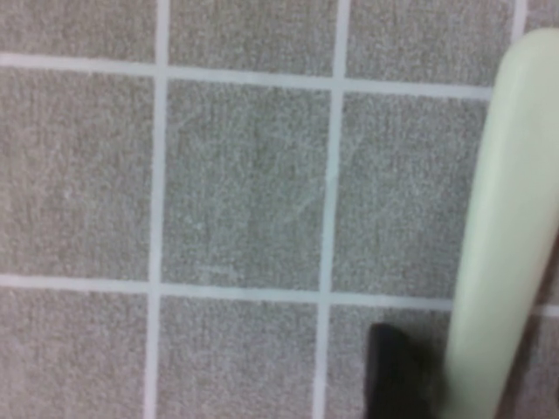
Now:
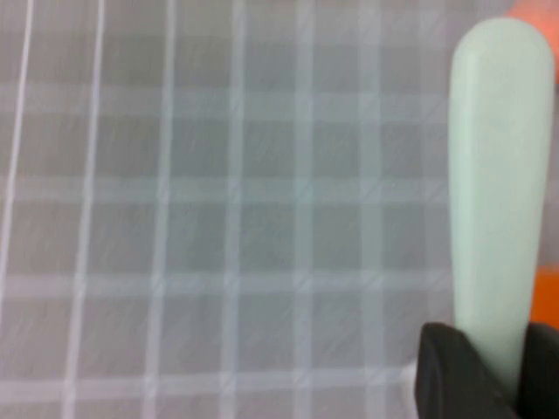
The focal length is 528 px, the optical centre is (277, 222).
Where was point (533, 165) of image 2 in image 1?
moved
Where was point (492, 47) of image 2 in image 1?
moved
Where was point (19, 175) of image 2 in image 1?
out of view
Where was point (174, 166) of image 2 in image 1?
out of view
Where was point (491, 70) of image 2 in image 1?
moved
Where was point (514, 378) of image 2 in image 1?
on the gripper
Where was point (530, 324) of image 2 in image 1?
on the gripper
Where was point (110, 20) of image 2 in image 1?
out of view
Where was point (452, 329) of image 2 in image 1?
on the gripper
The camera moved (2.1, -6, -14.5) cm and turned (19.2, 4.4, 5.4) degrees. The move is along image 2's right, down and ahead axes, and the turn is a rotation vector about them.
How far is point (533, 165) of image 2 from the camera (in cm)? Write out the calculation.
Match in image 1: it moved, so can't triangulate
Depth by eye: about 9.3 cm
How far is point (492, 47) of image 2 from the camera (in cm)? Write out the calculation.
Match in image 1: it moved, so can't triangulate
Depth by eye: about 9.1 cm
